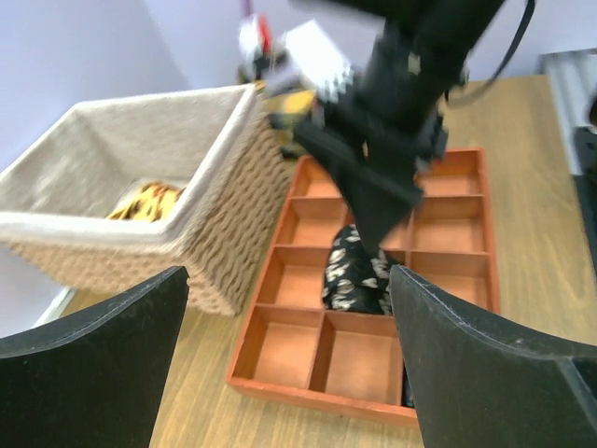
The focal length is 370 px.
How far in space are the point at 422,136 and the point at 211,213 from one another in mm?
251

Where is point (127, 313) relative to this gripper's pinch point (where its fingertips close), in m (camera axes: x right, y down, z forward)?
(-0.042, 0.005, -0.049)

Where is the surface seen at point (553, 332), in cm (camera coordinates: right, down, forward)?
(25.4, 10.5, 36.3)

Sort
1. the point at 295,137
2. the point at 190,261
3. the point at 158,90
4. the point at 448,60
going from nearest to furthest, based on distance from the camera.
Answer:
the point at 448,60 < the point at 295,137 < the point at 190,261 < the point at 158,90

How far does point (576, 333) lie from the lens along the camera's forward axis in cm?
35.7

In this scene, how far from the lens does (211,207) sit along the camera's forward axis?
0.406 metres

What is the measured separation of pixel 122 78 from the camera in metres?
0.714

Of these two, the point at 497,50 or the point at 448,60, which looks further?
the point at 497,50

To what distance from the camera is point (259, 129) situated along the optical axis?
503 mm

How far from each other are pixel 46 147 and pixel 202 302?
14.36 inches

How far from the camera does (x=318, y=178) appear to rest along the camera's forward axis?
1.950 ft

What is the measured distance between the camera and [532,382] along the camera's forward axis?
57mm

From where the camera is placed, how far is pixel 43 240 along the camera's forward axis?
439 millimetres

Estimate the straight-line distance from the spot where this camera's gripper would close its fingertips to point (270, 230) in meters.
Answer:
0.410

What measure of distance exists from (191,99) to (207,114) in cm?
2.9

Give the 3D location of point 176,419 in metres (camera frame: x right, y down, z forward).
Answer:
(-0.140, 0.216, 0.409)

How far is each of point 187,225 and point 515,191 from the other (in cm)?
41.9

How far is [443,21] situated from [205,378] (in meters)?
0.420

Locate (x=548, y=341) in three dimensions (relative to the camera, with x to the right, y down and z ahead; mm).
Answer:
(50, 23, 74)

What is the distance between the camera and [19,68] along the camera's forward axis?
543 mm

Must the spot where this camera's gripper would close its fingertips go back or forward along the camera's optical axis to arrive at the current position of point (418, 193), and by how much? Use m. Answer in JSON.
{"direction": "forward", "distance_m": 0.099}

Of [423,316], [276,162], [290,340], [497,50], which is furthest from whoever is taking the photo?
[497,50]

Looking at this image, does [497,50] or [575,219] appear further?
[497,50]

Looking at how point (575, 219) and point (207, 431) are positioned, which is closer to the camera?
point (207, 431)

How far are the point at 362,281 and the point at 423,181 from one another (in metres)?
0.240

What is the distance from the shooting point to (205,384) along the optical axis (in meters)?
0.426

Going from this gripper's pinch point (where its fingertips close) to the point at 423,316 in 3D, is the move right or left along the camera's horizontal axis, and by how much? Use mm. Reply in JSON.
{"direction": "right", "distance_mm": 43}
